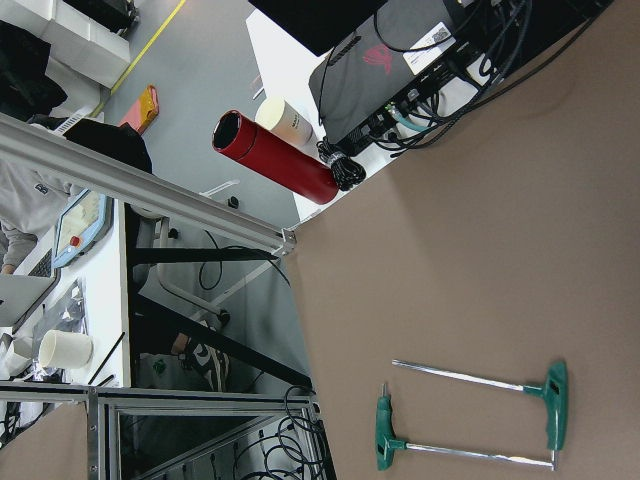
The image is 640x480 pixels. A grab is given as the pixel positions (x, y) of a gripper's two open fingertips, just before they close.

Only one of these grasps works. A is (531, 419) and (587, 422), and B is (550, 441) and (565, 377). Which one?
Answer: A

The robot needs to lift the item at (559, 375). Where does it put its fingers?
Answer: [[556, 356], [556, 456]]

